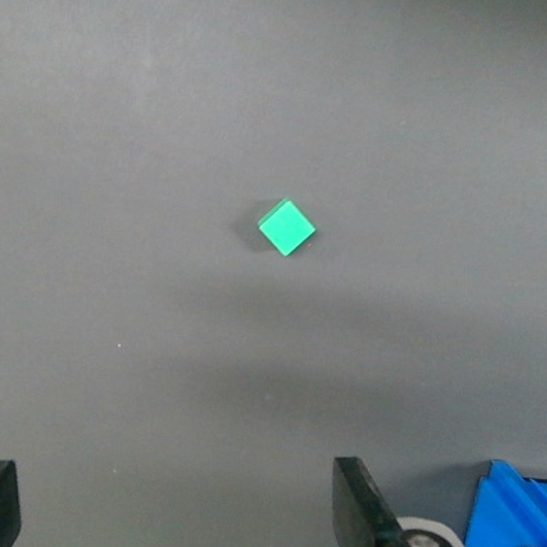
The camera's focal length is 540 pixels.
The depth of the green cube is nineteen inches.
